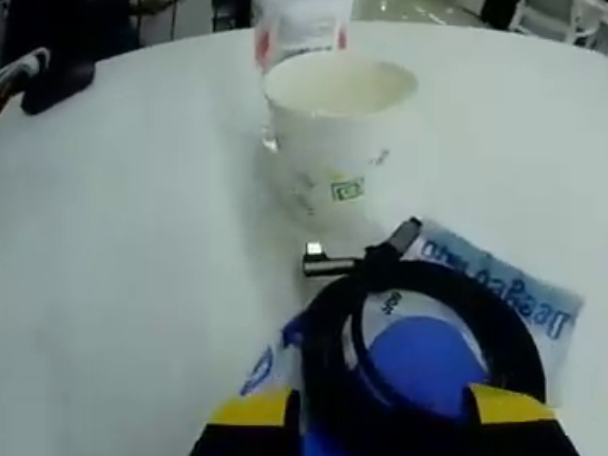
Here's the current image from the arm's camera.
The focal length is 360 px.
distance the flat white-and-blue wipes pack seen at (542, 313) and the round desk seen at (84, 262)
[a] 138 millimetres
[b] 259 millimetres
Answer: [b] 259 millimetres
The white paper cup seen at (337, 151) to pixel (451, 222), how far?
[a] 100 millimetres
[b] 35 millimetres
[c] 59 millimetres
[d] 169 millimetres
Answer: [a] 100 millimetres
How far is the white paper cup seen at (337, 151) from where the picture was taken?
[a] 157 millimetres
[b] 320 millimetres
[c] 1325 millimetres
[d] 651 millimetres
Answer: [a] 157 millimetres
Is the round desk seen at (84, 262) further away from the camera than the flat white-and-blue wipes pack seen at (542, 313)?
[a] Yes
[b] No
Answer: [a] Yes
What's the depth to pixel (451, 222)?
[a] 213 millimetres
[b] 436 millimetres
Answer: [a] 213 millimetres
